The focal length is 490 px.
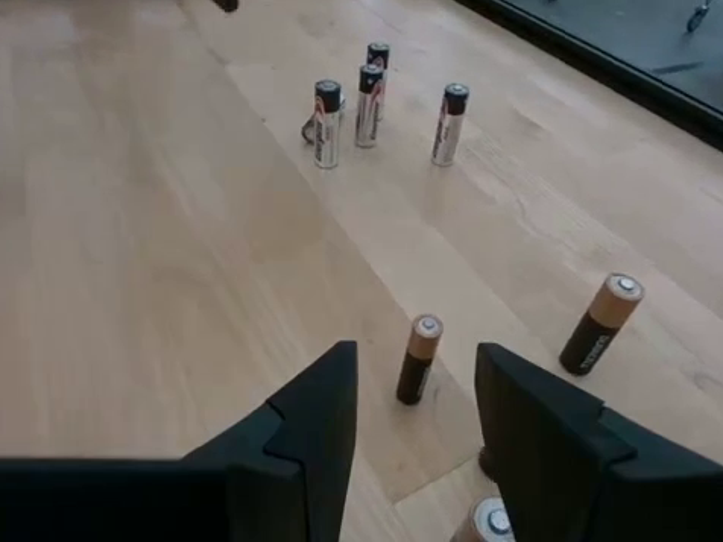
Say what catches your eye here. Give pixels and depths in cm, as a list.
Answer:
- dark battery (416, 359): 16.4 cm

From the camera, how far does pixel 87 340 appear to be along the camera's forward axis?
19.4 cm

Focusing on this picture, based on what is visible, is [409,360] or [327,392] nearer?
[327,392]

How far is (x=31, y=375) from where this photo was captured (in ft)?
0.595

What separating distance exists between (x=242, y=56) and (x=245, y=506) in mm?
404

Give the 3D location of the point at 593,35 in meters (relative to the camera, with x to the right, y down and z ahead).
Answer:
(1.306, -1.327, 2.746)

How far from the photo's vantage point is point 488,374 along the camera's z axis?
96 mm

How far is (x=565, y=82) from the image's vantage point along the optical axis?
0.407 metres

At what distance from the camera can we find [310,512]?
63 millimetres

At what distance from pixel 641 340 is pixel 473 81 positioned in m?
0.257

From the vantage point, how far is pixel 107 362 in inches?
7.39

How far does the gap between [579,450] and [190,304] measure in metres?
0.179

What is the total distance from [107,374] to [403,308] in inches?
4.69

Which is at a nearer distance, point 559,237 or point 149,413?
point 149,413

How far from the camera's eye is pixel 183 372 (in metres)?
0.187

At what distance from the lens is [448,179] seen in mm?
291

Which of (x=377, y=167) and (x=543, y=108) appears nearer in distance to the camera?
(x=377, y=167)

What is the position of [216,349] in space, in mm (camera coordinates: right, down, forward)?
(-57, 31, 195)
